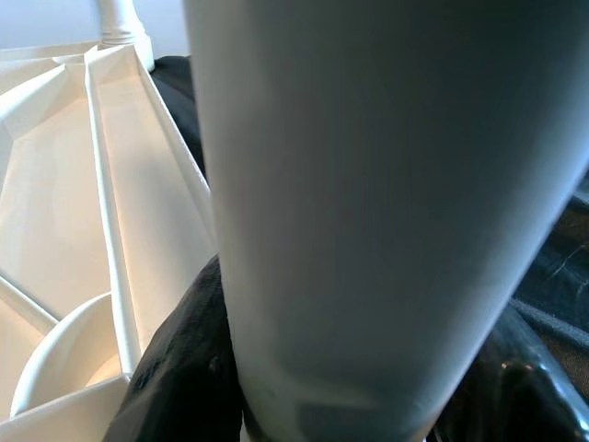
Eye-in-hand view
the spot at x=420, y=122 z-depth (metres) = 0.042
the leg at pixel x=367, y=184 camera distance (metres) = 0.046
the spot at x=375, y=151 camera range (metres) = 0.044
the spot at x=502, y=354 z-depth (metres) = 0.059
